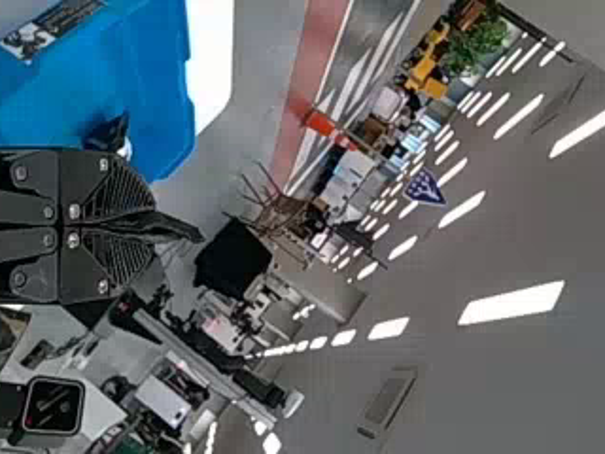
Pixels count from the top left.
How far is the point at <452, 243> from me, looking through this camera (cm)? 579.7cm.
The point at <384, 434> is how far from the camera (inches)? 157.1in.
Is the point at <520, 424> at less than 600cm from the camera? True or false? True.
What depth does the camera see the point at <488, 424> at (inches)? 112.3in.
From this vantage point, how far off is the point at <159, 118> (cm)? 58.5cm.
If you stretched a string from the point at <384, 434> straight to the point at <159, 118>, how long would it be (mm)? 4158mm.
